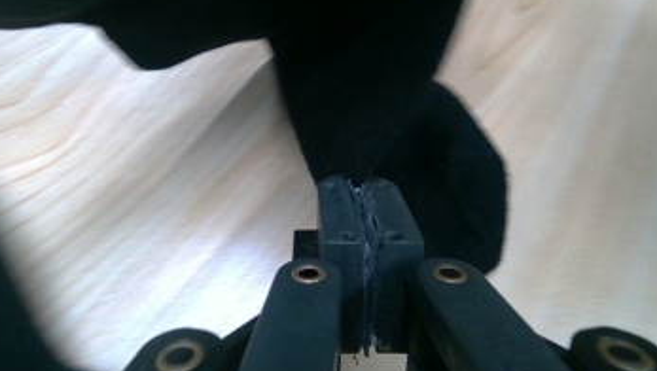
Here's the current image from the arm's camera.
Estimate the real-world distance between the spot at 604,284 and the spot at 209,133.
About 13.0 cm apart.
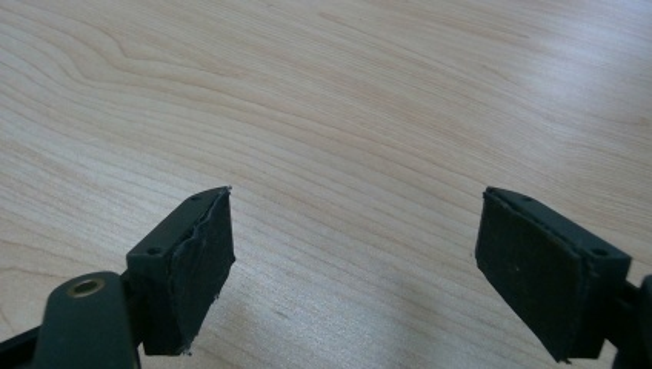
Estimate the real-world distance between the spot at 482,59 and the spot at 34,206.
About 25.0 cm apart.
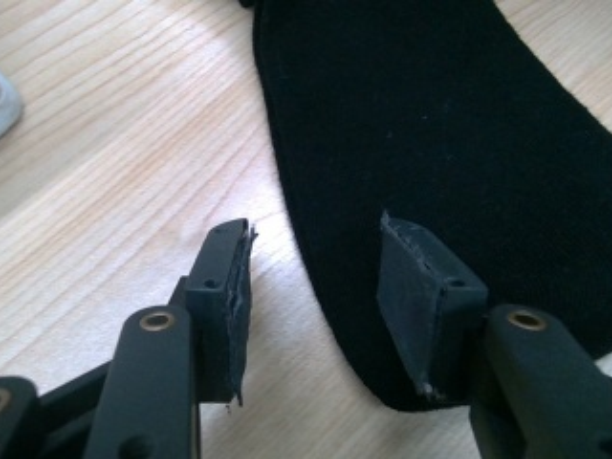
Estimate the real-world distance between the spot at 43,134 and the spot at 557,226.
About 16.0 cm apart.
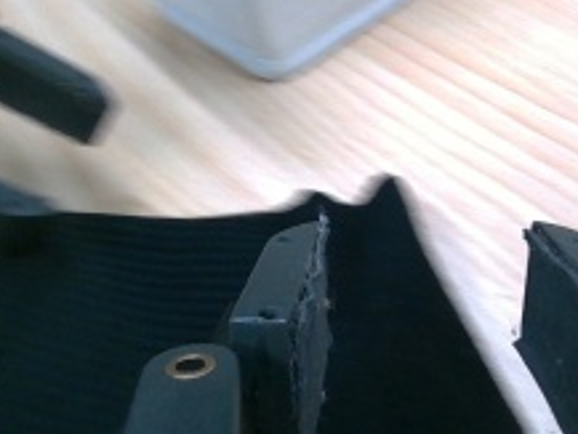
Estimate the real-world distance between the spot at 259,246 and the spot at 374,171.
About 4.7 cm apart.
